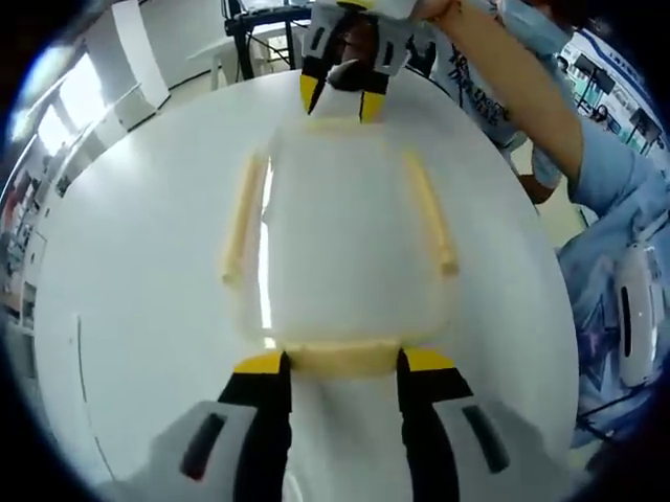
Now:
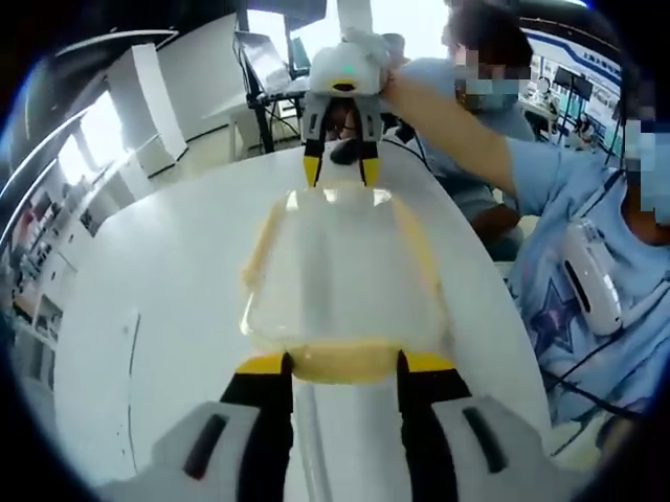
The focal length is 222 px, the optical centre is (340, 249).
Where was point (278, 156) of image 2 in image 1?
[256, 81]
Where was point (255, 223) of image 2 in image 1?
[205, 173]
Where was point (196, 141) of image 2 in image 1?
[179, 88]
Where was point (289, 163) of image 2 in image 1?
[268, 88]
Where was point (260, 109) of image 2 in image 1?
[238, 31]
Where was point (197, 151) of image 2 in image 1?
[180, 97]
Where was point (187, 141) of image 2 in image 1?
[170, 89]
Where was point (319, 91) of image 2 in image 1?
moved
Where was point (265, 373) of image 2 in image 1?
on the gripper
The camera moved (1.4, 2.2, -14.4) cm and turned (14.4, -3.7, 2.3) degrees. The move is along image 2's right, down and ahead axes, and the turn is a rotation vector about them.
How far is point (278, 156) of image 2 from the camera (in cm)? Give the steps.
Match in image 1: (256, 81)
Lens distortion: too large to triangulate
Estimated depth ~ 51.8 cm
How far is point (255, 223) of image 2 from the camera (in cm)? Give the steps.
Match in image 1: (205, 173)
Lens distortion: too large to triangulate
Estimated depth ~ 35.5 cm
